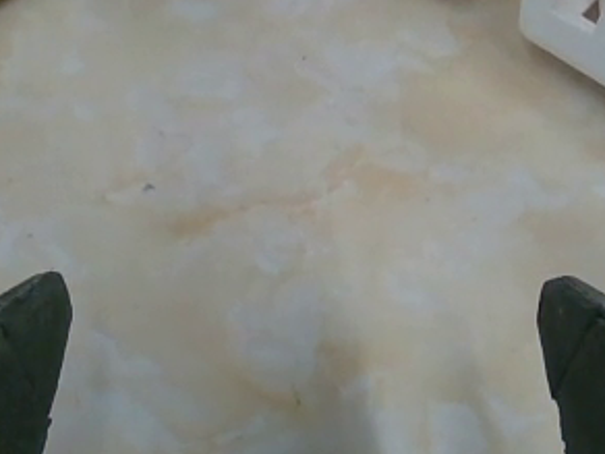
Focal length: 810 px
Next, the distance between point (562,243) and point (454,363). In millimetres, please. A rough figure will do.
49mm.
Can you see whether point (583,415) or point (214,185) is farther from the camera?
Point (214,185).
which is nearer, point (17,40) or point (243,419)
Point (243,419).
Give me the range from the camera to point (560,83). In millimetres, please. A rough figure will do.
257mm.
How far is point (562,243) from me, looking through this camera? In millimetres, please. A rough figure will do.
229mm.
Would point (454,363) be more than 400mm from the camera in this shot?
Nope.
